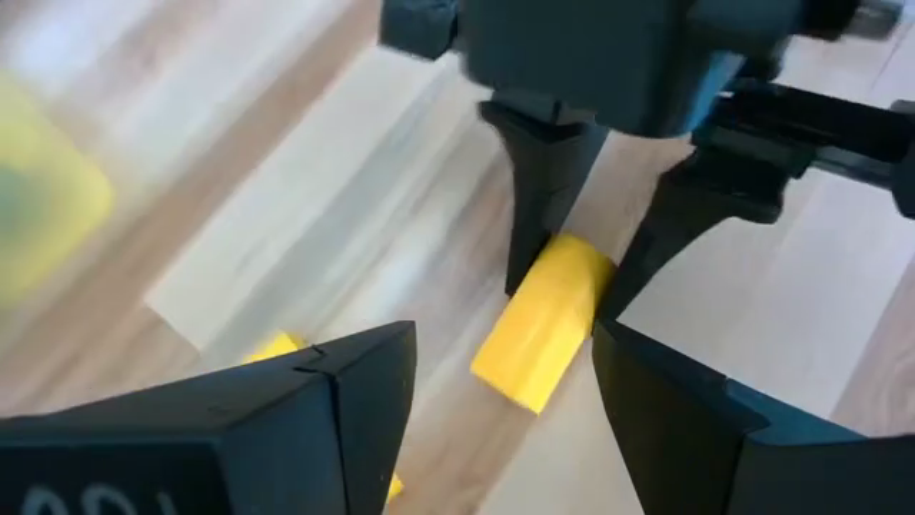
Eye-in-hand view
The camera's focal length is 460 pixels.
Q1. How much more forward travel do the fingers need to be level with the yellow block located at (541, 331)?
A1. 0.052 m

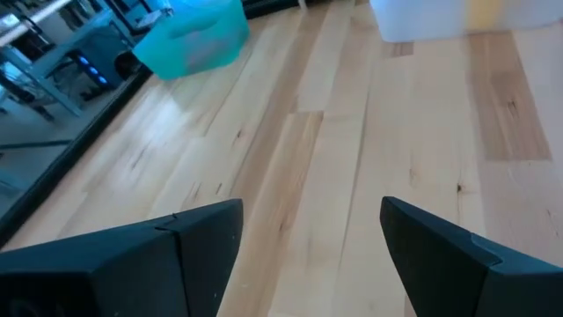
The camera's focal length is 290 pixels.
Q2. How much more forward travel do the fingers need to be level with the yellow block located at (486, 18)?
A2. 0.223 m

